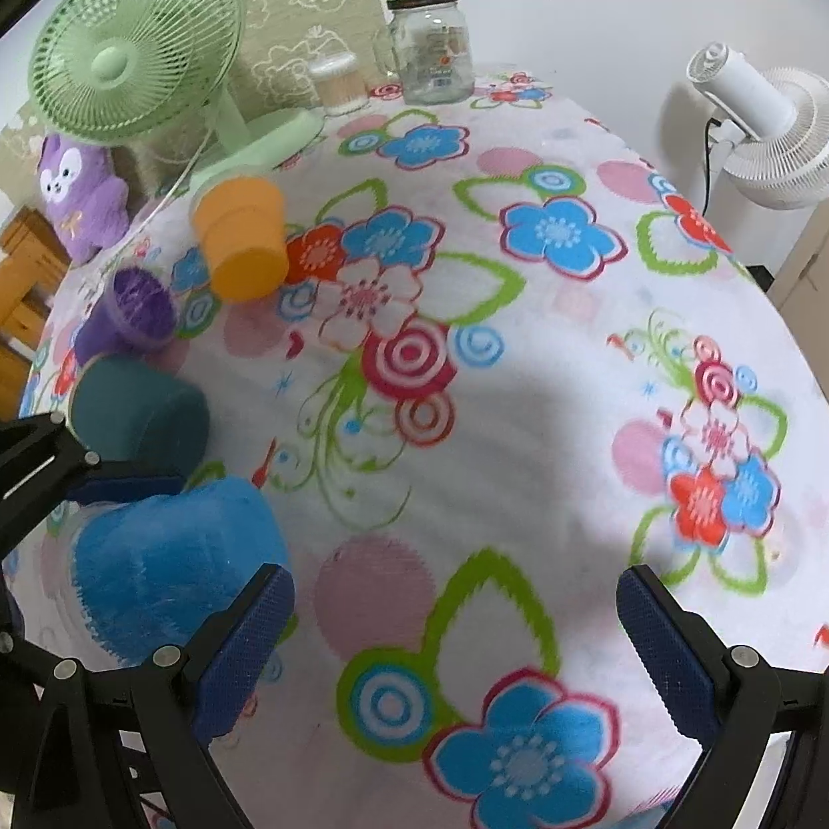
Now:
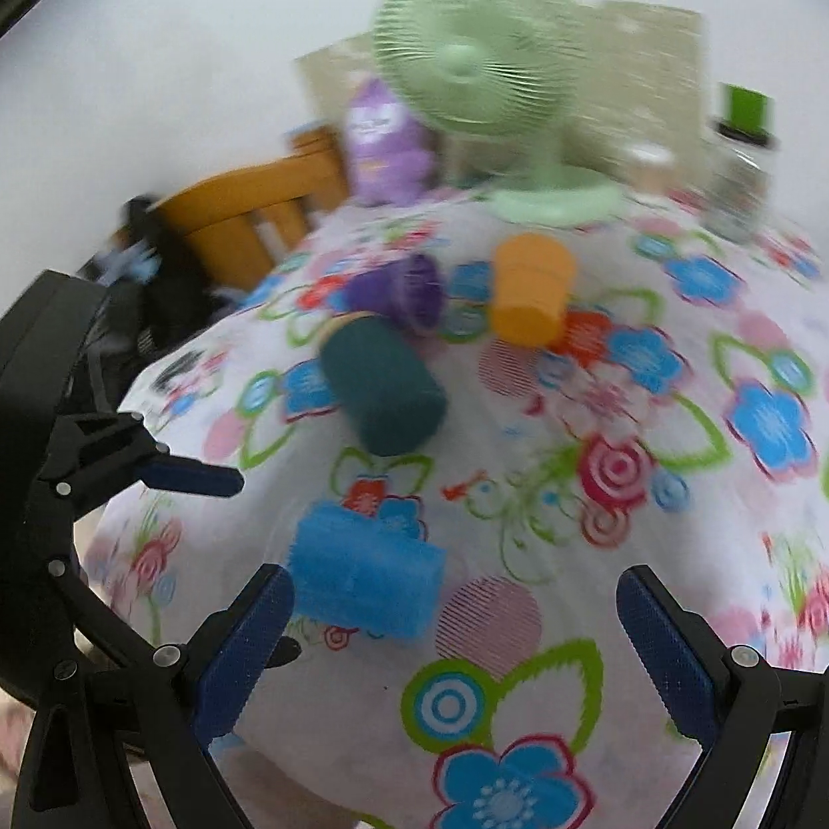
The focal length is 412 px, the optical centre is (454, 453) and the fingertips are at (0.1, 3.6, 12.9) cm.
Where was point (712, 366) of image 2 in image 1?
[466, 211]
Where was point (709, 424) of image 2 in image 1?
[489, 262]
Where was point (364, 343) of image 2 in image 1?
[101, 387]
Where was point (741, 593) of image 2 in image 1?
[621, 405]
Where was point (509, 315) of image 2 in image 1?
[224, 272]
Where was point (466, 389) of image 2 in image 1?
[222, 372]
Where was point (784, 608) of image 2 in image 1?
[678, 396]
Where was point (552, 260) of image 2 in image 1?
[246, 196]
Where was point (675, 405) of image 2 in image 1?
[442, 264]
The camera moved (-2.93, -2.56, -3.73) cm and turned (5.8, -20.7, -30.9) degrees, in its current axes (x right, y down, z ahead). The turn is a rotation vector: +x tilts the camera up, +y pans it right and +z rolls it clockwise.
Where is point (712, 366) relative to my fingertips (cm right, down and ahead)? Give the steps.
Match in image 1: (466, 211)
Lens distortion: too large to triangulate
Depth by eye ≈ 26.6 cm
Right of the camera ≈ 19.9 cm
Down from the camera ≈ -6.7 cm
Offset = (right, down, depth) − fingertips = (19.9, -6.7, 26.6) − (0.1, 3.6, 12.9) = (19.8, -10.3, 13.7) cm
Between the fingers? no
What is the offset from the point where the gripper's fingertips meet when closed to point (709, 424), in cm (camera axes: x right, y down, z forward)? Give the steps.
Match in image 1: (489, 262)
Lens distortion: too large to triangulate
Depth by eye ≈ 24.3 cm
Right of the camera ≈ 17.6 cm
Down from the camera ≈ -2.0 cm
Offset = (right, down, depth) − fingertips = (17.6, -2.0, 24.3) − (0.1, 3.6, 12.9) = (17.5, -5.6, 11.4) cm
Between the fingers? no
